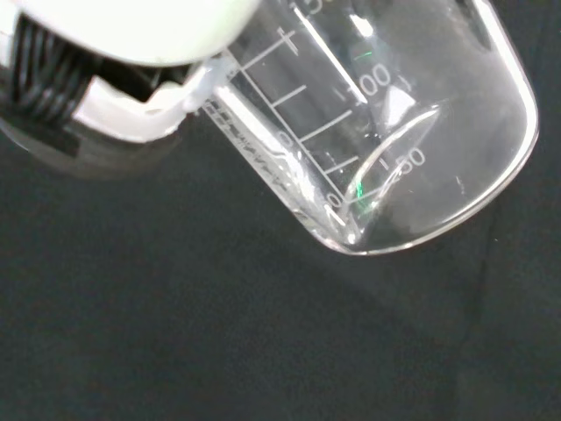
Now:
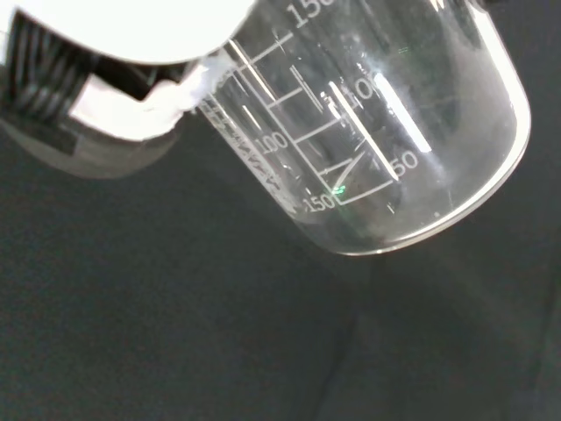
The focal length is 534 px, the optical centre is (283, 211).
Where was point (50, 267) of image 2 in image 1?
[111, 328]
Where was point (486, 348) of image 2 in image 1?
out of view
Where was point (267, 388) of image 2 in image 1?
out of view
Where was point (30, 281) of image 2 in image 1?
[91, 343]
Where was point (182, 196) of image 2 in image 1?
[242, 244]
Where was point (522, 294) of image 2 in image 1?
out of view
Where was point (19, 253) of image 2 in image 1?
[79, 315]
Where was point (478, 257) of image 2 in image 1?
out of view
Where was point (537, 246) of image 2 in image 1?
out of view
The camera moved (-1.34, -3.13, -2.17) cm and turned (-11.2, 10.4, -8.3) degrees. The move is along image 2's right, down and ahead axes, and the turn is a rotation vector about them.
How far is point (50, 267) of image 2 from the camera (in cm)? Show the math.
In image 1: (111, 328)
Lens distortion: small
With the camera's turn undone = (111, 328) rotated by (11.2, -10.4, 8.3) degrees = (-8, 192)
Parallax in y = 192 - 267 = -75 px
Pixels from centre = 192 - 211 = -19 px
Depth = (focal length * move down - pixels from centre * move ahead) / parallax = (534 * (-3.13) - (-19) * (-2.17)) / (-75) = (-1671.42 - 41.23) / (-75) = -1712.65 / (-75) = 22.8 cm
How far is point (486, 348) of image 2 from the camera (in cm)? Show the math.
In image 1: out of view, so can't triangulate
Depth by eye ~ 41.6 cm
